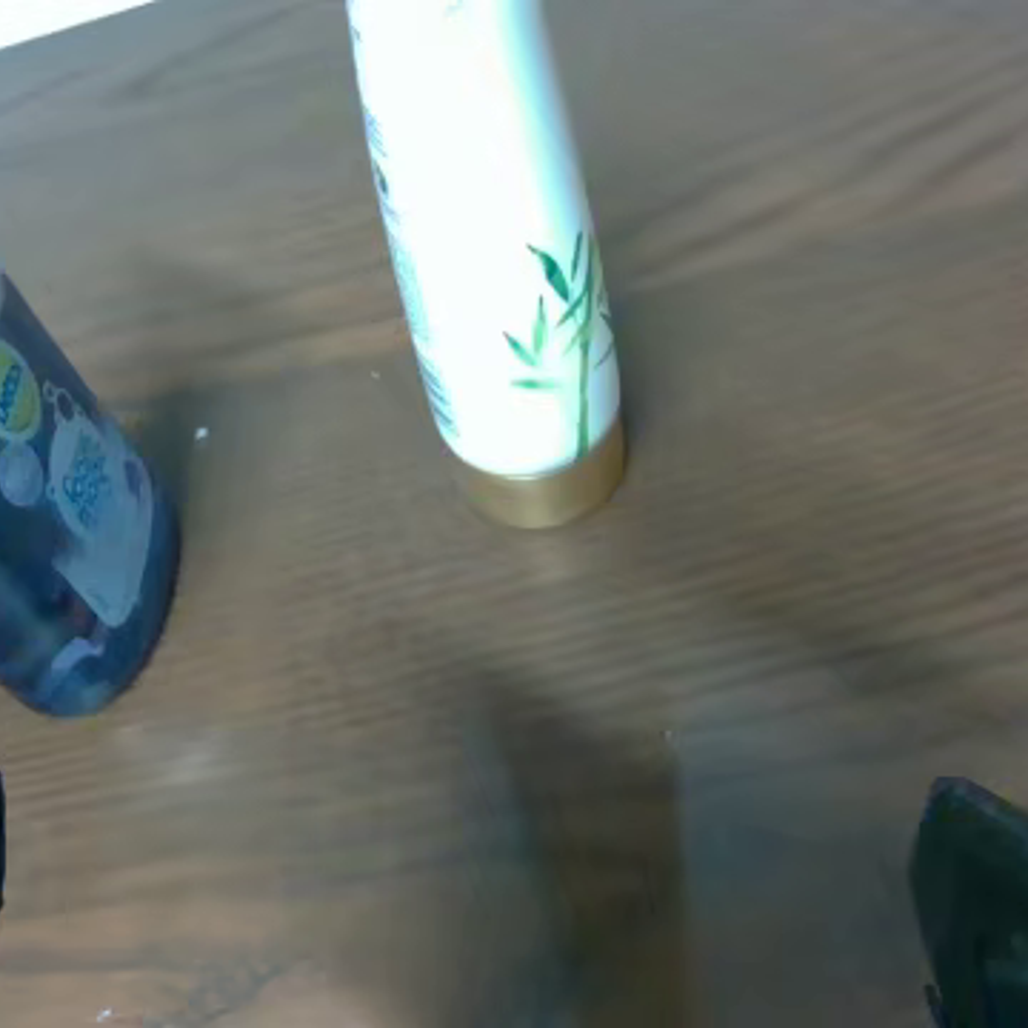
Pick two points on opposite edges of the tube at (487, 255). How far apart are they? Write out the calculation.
Actual size ≈ 4.2 cm
Opposite edges: (398, 276), (595, 230)
Size in pixels = √((595 − 398)² + (276 − 230)²) = 202 px
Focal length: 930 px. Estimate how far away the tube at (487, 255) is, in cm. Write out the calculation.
Depth = focal length × actual size / size in pixels = 930 × 4.2 / 202 = 19.3 cm
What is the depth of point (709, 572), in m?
0.234
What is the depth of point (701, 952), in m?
0.184
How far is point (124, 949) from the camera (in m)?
0.210
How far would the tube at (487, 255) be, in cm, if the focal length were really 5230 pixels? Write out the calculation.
Depth = focal length × actual size / size in pixels = 5230 × 4.2 / 202 = 108.7 cm
